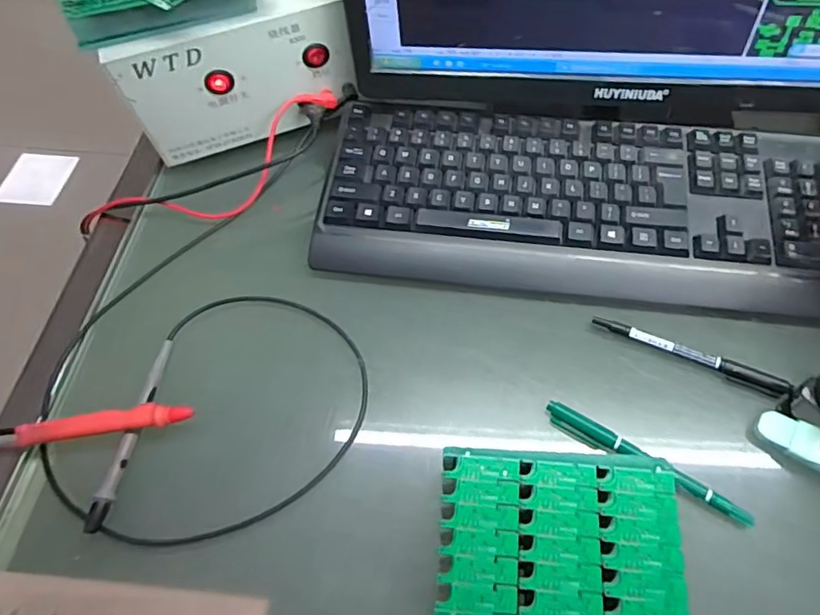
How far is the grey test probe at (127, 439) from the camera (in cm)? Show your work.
Edges: (172, 345), (87, 533)
Real size: about 13.9 cm
Size in the image = sqrt((172 - 87)^2 + (533 - 345)^2) = 206 px
Focal length: about 560 px
Distance = focal length * real size / size in the image = 560 * 13.9 / 206 = 37.8 cm
